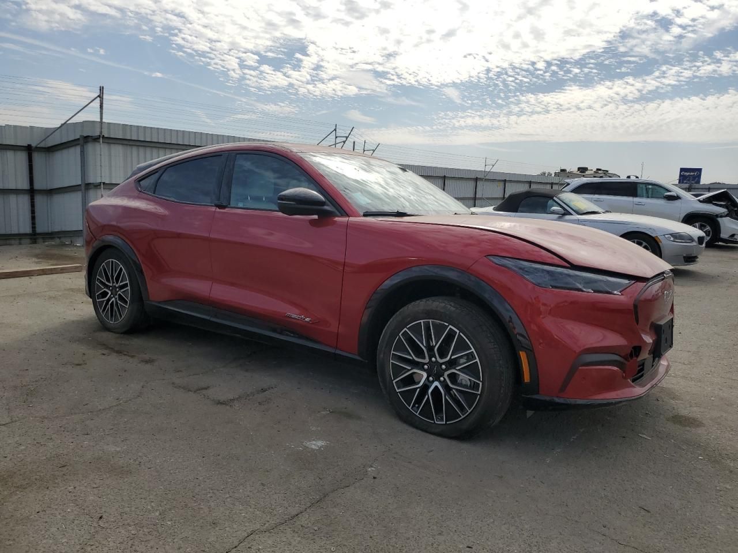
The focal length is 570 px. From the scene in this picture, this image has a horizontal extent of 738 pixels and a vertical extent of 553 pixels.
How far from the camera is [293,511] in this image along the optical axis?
235cm

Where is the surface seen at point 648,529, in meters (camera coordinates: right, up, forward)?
(1.14, -1.03, 2.31)

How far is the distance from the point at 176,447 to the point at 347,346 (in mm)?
1086

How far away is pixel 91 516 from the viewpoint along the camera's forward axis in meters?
2.25

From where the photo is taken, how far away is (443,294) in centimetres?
314

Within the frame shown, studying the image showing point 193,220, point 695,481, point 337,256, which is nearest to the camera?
point 695,481

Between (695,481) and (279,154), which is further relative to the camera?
(279,154)

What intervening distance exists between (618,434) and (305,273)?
2.04m

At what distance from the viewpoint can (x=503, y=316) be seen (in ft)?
9.26

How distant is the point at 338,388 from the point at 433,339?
1.03m

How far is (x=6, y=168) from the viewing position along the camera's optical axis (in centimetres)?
1328

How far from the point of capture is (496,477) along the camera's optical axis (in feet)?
8.85

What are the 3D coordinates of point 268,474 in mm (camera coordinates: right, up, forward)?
(-467, -919, 2637)

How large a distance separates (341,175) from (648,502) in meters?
2.51

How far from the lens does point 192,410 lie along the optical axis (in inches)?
131

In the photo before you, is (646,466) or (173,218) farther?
(173,218)

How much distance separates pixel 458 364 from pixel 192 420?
4.97 ft

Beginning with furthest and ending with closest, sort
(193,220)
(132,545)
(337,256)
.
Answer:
(193,220) > (337,256) > (132,545)

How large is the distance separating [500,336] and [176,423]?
1.82 meters

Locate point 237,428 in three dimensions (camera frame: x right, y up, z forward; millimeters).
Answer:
(-722, -832, 3113)

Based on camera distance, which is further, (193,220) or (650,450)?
(193,220)

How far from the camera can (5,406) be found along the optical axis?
328cm

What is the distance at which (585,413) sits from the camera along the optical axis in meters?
3.52
